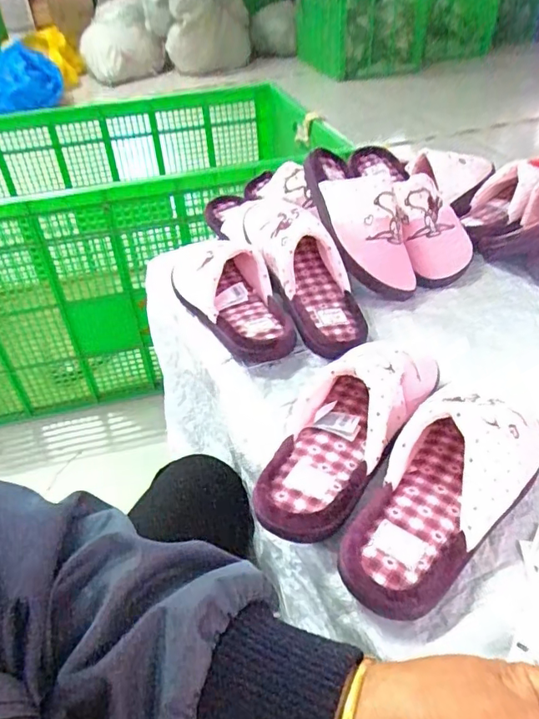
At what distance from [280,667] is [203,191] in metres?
0.930

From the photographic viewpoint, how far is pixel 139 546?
281 millimetres

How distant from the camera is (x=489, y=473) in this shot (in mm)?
382

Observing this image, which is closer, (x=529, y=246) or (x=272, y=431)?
(x=272, y=431)

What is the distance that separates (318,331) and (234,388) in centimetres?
11.1

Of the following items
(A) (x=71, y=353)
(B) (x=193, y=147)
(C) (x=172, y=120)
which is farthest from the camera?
(B) (x=193, y=147)

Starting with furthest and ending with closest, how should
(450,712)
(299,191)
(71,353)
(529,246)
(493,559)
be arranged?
(71,353), (299,191), (529,246), (493,559), (450,712)

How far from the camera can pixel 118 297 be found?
1140 millimetres

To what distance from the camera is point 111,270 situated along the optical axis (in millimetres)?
1122

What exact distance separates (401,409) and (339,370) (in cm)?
7.2

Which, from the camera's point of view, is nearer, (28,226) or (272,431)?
(272,431)

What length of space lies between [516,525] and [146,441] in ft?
3.133

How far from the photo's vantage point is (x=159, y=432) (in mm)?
1234

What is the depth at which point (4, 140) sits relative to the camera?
1.312 m

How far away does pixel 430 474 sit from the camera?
1.381 feet

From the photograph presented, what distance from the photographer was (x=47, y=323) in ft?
3.684

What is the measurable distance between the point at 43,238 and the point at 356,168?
0.601 meters

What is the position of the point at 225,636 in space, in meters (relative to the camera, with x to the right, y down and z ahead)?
(-0.021, 0.133, 0.256)

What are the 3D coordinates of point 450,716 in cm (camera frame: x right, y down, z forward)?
(7.3, 14.4, 21.4)

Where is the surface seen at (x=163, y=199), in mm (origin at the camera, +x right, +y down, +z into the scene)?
(-205, -310, 1032)

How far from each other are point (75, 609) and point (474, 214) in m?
0.725

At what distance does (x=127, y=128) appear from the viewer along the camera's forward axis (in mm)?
1483

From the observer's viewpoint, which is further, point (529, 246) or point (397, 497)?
point (529, 246)
